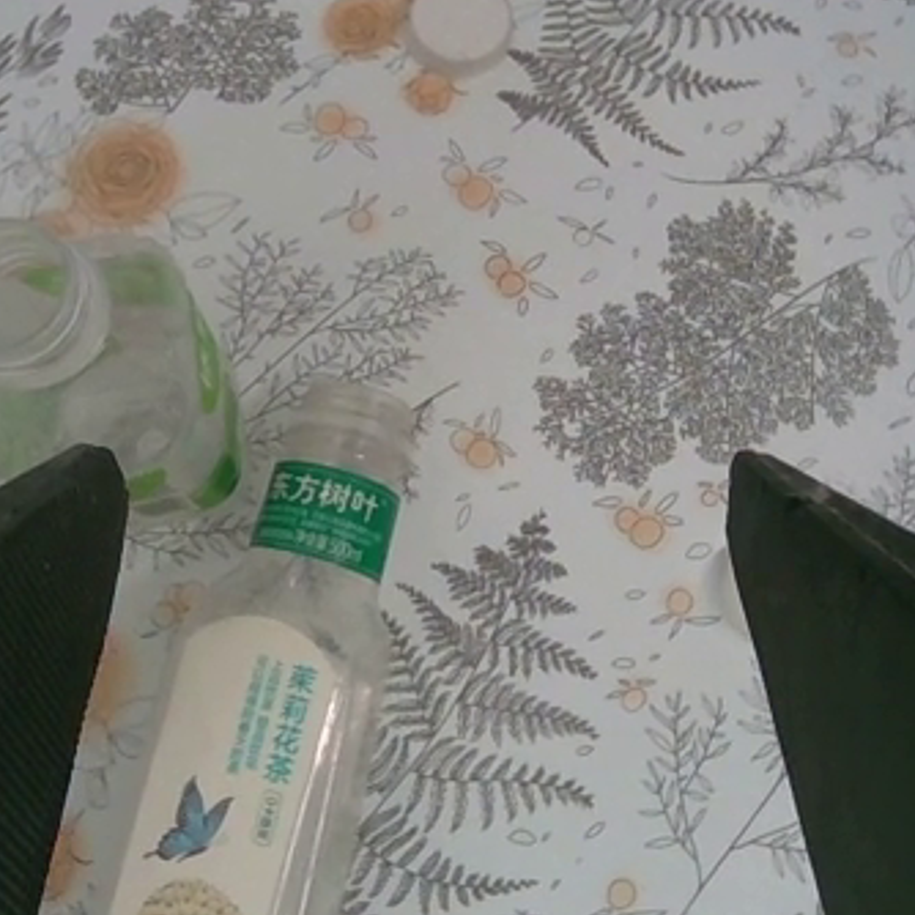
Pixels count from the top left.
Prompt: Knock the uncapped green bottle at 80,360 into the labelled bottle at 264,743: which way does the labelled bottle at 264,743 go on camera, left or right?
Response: right

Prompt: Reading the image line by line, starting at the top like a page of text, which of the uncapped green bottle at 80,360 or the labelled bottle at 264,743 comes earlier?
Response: the uncapped green bottle

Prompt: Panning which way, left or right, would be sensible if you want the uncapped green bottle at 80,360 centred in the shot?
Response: left

